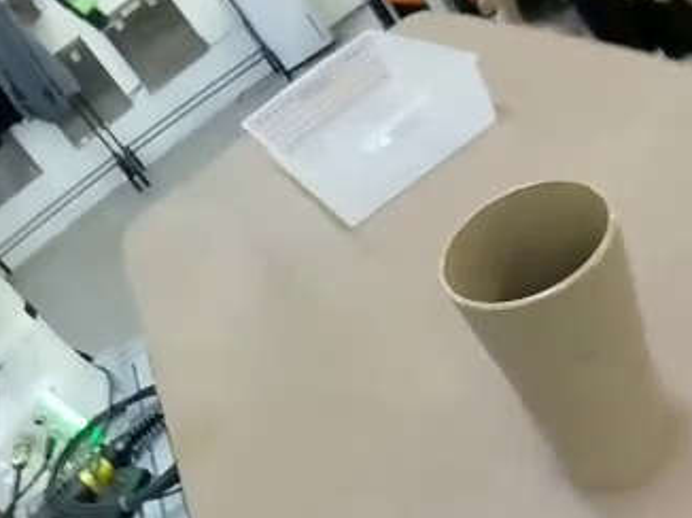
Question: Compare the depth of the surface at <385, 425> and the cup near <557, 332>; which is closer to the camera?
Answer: the cup near <557, 332>

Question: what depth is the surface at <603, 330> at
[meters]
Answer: 0.328 meters

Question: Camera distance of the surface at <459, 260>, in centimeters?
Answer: 37.4 centimeters

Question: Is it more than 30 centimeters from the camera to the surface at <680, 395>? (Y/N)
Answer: Y

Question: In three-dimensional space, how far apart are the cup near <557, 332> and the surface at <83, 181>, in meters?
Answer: 3.973 meters

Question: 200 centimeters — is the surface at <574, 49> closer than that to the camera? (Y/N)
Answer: Y

